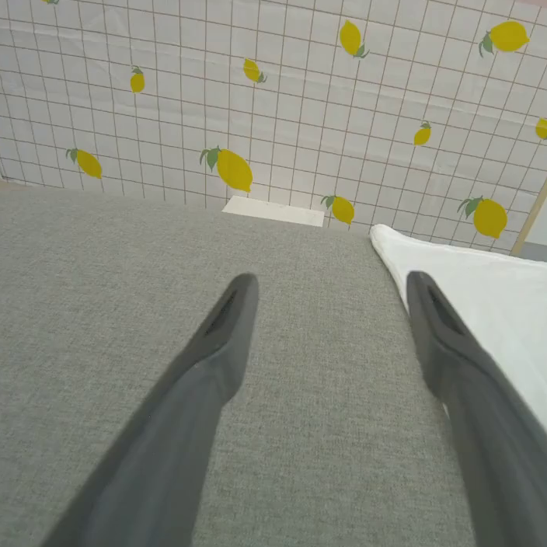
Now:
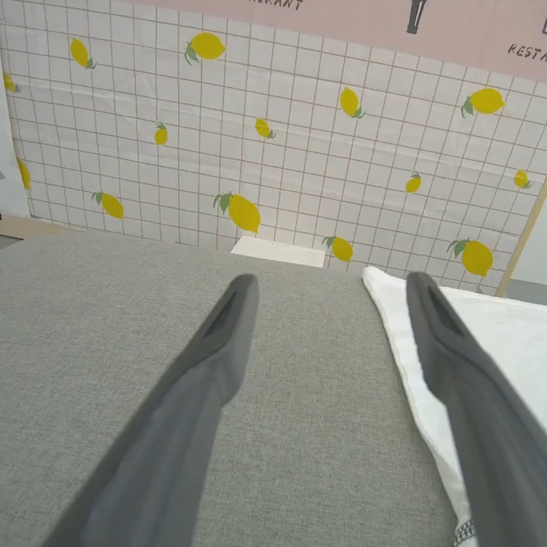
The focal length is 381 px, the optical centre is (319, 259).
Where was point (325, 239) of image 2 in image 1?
[324, 199]
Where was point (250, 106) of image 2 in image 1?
[237, 44]
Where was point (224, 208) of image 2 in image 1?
[211, 165]
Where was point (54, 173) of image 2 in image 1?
[22, 128]
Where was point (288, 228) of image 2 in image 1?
[283, 186]
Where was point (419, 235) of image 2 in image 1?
[427, 193]
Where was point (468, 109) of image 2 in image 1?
[487, 46]
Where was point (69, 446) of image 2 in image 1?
out of view
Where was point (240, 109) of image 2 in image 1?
[226, 49]
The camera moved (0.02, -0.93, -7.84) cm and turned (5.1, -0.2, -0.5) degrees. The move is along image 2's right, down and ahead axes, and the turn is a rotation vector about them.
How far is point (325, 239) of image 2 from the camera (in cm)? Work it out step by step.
In image 1: (324, 199)
Lens distortion: small
Without the rotation = (324, 199) rotated by (-5.1, 0.2, 0.5) degrees = (326, 233)
Parallax in y = 233 - 239 = -6 px, too small to triangulate
Depth ≈ 96.9 cm
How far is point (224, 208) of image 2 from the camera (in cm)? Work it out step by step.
In image 1: (211, 165)
Lens distortion: small
Without the rotation = (211, 165) rotated by (-5.1, 0.2, 0.5) degrees = (215, 199)
Parallax in x = 215 - 224 = -9 px, too small to triangulate
Depth ≈ 95.3 cm
